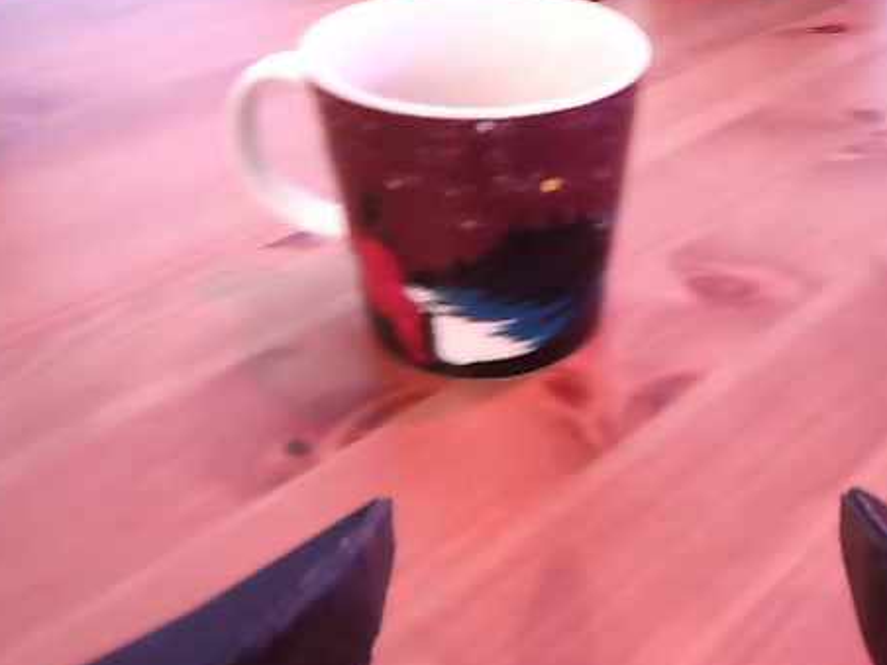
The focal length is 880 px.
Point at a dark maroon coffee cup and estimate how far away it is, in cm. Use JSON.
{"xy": [434, 146], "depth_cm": 18.4}
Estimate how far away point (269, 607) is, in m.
0.09
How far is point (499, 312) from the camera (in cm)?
22.0
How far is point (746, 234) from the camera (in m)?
0.30
